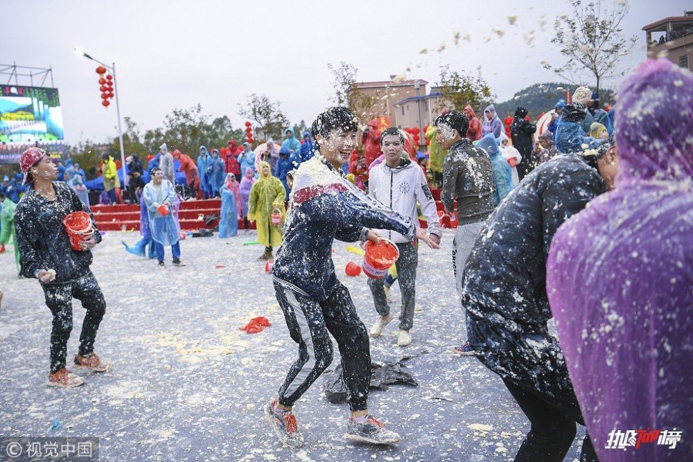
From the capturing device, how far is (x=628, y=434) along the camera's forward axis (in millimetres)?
1379

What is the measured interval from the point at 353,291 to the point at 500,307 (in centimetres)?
540

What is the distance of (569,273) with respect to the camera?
1.46m

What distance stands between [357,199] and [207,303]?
4.87m

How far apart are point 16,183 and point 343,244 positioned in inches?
683

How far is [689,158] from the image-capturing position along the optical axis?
1.29 m

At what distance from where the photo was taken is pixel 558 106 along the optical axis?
8.59 m

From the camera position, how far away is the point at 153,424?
3.89 m

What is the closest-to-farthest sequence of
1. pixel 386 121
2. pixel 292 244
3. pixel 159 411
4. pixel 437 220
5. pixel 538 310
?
pixel 538 310, pixel 292 244, pixel 159 411, pixel 437 220, pixel 386 121

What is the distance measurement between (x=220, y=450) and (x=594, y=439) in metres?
2.60

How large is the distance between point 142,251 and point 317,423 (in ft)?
28.8

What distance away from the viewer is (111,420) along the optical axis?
4004 mm

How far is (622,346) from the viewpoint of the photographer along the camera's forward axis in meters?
1.35

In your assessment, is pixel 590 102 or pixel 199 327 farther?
pixel 590 102

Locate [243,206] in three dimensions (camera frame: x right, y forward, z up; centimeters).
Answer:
(-277, 1453, 65)

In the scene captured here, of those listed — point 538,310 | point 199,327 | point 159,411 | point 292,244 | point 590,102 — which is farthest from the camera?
point 590,102

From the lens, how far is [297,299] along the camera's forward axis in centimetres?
329

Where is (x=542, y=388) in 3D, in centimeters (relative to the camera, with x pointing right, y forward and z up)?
(71, 197, -57)

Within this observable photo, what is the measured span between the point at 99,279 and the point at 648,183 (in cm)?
981

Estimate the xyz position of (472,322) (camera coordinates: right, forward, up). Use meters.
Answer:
(0.50, 2.14, -0.36)

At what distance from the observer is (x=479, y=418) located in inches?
142

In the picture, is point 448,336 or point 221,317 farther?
point 221,317

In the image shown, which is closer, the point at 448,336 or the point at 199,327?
the point at 448,336
